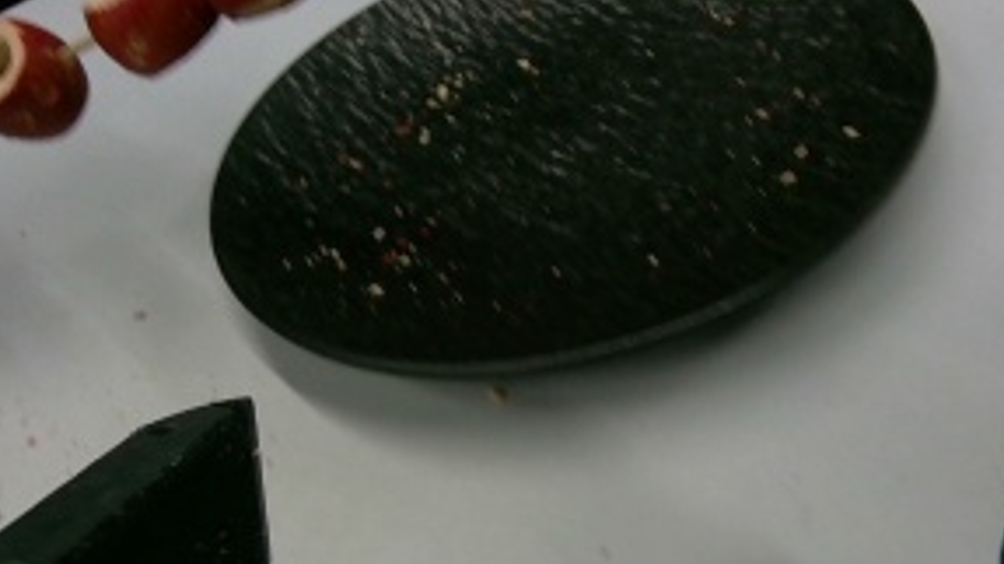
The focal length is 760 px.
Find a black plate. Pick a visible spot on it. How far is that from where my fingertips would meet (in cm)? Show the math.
Where the fingertips would meet: at (622, 394), depth ≈ 11.2 cm
Black plate: at (596, 131), depth ≈ 22.7 cm
Ahead = object depth - fingertip depth = 22.7 - 11.2 = 11.5 cm
Right of the fingertips ≈ 0.1 cm
Down from the fingertips ≈ -7.2 cm
Distance = √(ahead² + right² + down²) = √(11.5² + 0.1² + (-7.2)²) = 13.6 cm
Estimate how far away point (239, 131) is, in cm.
24.6
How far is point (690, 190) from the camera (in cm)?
20.1
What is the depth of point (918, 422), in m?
0.156
